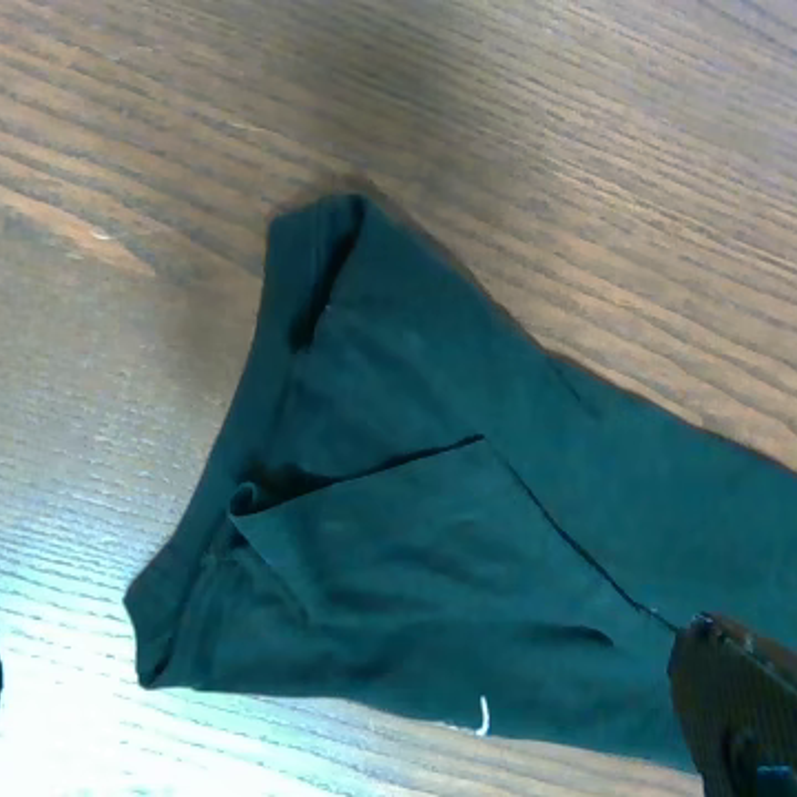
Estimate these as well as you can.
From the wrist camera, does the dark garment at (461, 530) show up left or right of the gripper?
It's right for the dark garment at (461, 530).
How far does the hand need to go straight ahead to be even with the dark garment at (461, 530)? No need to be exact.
0.17 metres from the fingertips.
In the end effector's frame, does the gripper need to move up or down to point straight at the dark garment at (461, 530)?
It's down in the gripper's frame.
